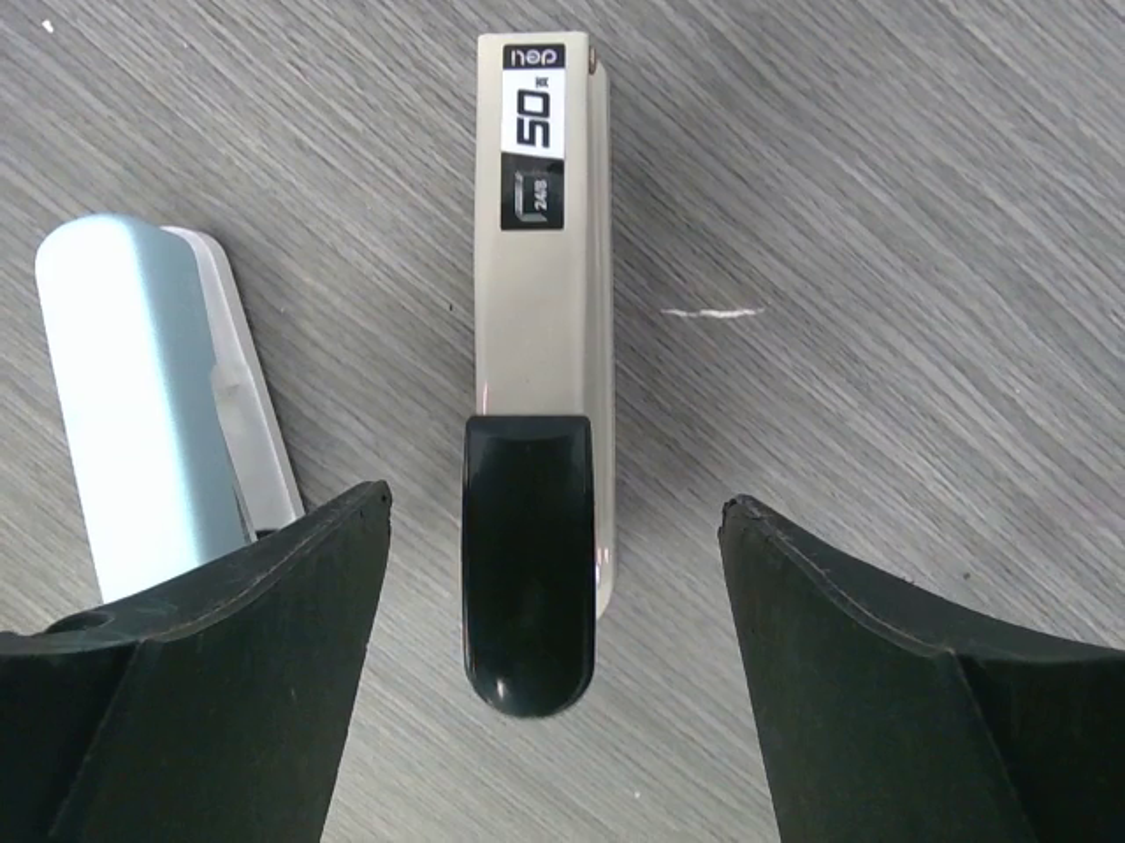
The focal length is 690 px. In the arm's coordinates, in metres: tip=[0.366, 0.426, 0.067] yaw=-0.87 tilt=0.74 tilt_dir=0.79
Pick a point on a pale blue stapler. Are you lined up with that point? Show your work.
Pale blue stapler: at (150, 413)
Going straight down, the gripper lands at: (552, 503)
Gap right in the picture ≈ -0.089 m
Gap up in the picture ≈ 0.019 m
Picture right, in the arm's axes = (cos(yaw), sin(yaw)) = (cos(-0.87), sin(-0.87)) = (0.645, -0.764)
Picture up, in the arm's axes = (-sin(yaw), cos(yaw)) = (0.764, 0.645)
Move = gap right × picture right + gap up × picture up = -0.089 × (0.645, -0.764) + 0.019 × (0.764, 0.645) = (-0.043, 0.080) m
Goal = tip + move = (0.366, 0.426) + (-0.043, 0.080) = (0.323, 0.506) m
Distance to move = √((-0.043)² + 0.080²) = 0.091 m
Lined up (within 0.02 m)? 0.091 ≥ 0.02, so no
